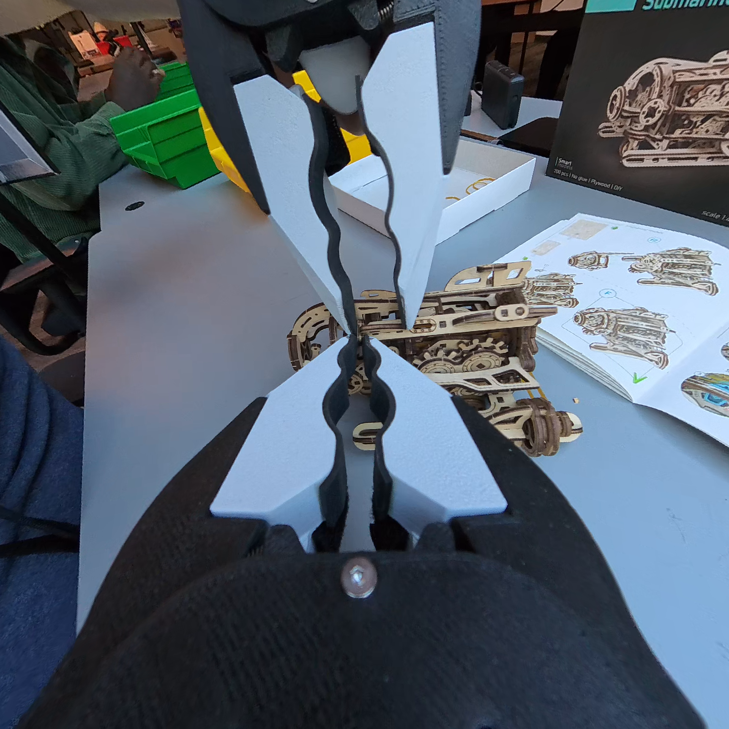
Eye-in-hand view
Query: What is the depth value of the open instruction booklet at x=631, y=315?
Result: approximately 21.1 centimeters
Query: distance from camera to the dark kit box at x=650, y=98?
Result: approximately 25.8 centimeters
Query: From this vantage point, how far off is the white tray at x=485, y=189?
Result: approximately 31.0 centimeters
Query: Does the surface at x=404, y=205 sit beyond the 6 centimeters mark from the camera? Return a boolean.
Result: true
